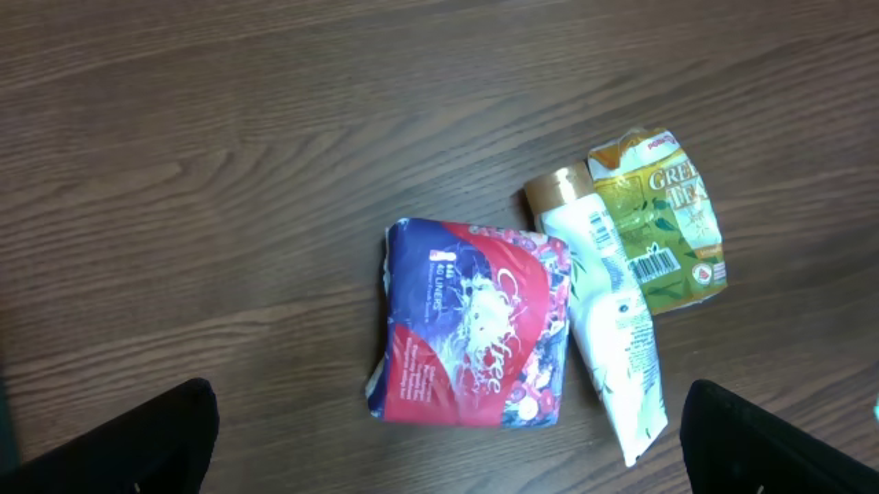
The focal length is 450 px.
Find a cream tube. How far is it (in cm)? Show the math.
Position in the image: (611, 323)
Endpoints: (552, 175), (657, 436)
Apparent span = √((657 − 552)² + (436 − 175)²) = 281 px
True span ≈ 20.0 cm
Depth = focal length × true span ÷ apparent span = 450 × 20.0 ÷ 281 = 32.0 cm
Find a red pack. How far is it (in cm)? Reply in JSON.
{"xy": [474, 323], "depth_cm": 28.0}
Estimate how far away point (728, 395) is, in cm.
8.0
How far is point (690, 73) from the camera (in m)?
0.38
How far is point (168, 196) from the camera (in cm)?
33.5
